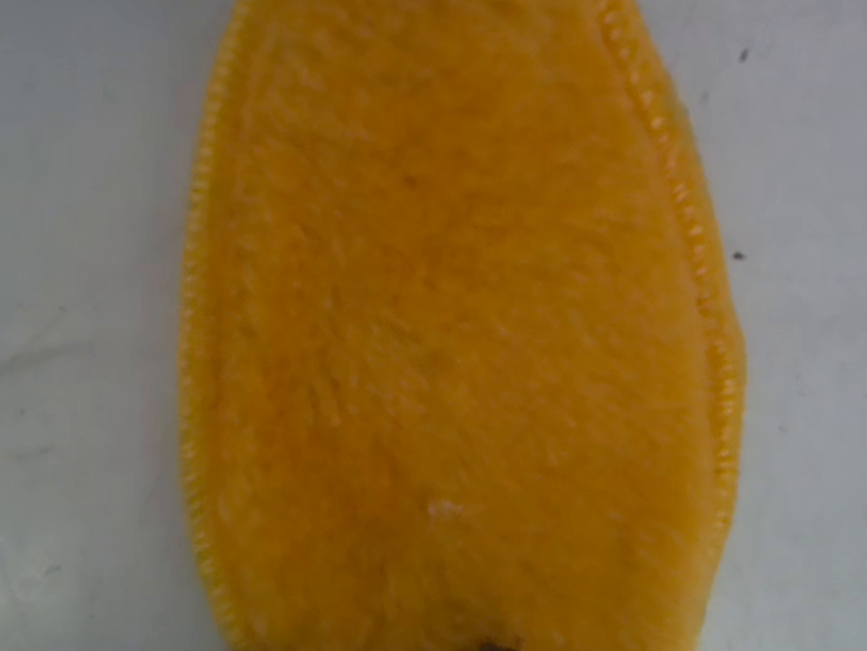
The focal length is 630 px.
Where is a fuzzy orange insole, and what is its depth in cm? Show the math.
Position in the image: (461, 337)
Edge pixels: (182, 369), (741, 359)
Size in the image = sqrt((741 - 182)^2 + (369 - 359)^2) = 559 px
Physical size ≈ 8.3 cm
Depth = focal length * physical size / size in the image = 630 * 8.3 / 559 = 9.4 cm
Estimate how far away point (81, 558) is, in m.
0.09
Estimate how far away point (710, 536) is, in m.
0.10
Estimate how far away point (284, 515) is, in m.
0.09
